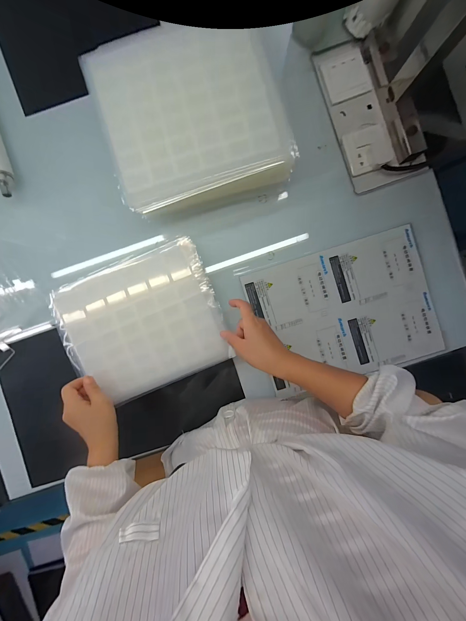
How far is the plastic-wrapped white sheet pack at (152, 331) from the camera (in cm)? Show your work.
Edges: (66, 352), (214, 292)
Physical size ≈ 29.6 cm
Apparent size = √((214 − 66)² + (352 − 292)²) = 160 px
Focal length ≈ 250 px
Distance = focal length × physical size ÷ apparent size = 250 × 29.6 ÷ 160 = 46.2 cm
